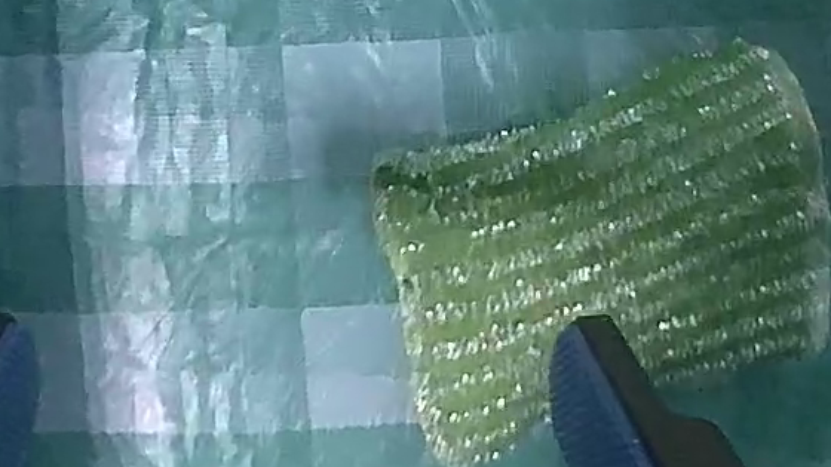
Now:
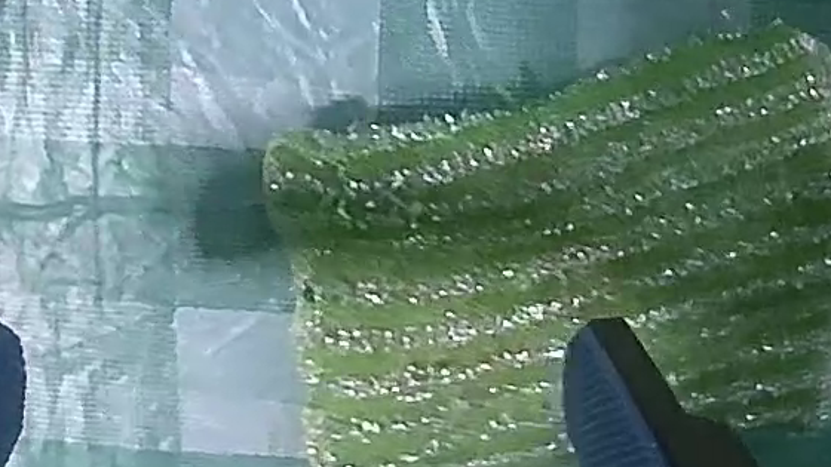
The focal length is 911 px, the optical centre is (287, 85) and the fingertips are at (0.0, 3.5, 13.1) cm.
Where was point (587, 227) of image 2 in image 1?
[614, 205]
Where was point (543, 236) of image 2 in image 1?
[582, 215]
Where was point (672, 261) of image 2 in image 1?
[680, 226]
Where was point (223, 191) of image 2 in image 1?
[335, 211]
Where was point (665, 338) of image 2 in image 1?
[682, 287]
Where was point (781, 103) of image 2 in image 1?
[746, 98]
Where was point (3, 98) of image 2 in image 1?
[153, 154]
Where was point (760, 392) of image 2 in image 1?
[762, 325]
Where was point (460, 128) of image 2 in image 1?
[513, 139]
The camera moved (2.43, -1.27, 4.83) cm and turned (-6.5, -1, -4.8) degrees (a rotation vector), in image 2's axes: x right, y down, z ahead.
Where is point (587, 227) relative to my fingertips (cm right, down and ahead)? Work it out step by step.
In image 1: (614, 205)
Lens distortion: large, but it mostly cancels out here
Corrected for the turn = (614, 205) rotated by (6.5, 1, 4.8) degrees = (622, 129)
Shift in y = 129 − 227 = -98 px
Pixels from centre = 129 − 85 = 44 px
Depth = (focal length × move down − pixels from centre × move ahead) ÷ shift = (911 × (-1.27) − 44 × 4.83) ÷ (-98) = (-1156.97 − 212.52) ÷ (-98) = -1369.49 ÷ (-98) = 14.0 cm
Right of the camera ≈ 4.8 cm
Down from the camera ≈ 2.3 cm
From the fingertips = (right, down, depth) − fingertips = (4.8, 2.3, 14.0) − (0.0, 3.5, 13.1) = (4.8, -1.2, 0.9) cm
If I closed now, would that point be between the fingertips? maybe
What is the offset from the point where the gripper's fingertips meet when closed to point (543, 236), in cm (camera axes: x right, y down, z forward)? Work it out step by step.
In image 1: (582, 215)
Lens distortion: small
Corrected for the turn = (582, 215) rotated by (6.5, 1, 4.8) degrees = (589, 136)
Shift in y = 136 − 236 = -100 px
Pixels from centre = 136 − 85 = 51 px
Depth = (focal length × move down − pixels from centre × move ahead) ÷ shift = (911 × (-1.27) − 51 × 4.83) ÷ (-100) = (-1156.97 − 246.33) ÷ (-100) = -1403.3 ÷ (-100) = 14.0 cm
Right of the camera ≈ 4.1 cm
Down from the camera ≈ 2.4 cm
From the fingertips = (right, down, depth) − fingertips = (4.1, 2.4, 14.0) − (0.0, 3.5, 13.1) = (4.1, -1.1, 0.9) cm
If I closed now, would that point be between the fingertips? maybe
